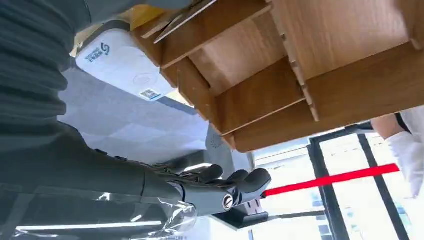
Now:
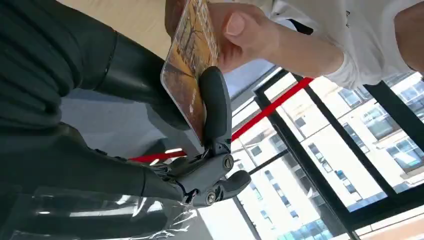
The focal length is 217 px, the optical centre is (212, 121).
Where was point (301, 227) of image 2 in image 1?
out of view
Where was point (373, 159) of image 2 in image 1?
out of view
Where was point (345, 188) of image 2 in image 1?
out of view
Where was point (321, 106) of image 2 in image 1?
[380, 184]
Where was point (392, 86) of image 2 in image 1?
out of view
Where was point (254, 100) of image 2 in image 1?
[306, 147]
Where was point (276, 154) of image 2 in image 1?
[309, 210]
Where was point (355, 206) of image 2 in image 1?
out of view
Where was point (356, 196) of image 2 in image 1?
out of view
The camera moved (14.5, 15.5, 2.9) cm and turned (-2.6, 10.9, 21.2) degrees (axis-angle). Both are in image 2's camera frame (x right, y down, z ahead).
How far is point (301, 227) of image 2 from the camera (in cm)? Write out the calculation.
Same point in image 1: out of view, so can't triangulate
Depth by eye ≈ 294.0 cm
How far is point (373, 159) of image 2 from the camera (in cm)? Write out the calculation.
Same point in image 1: out of view, so can't triangulate
Depth by eye ≈ 248.0 cm
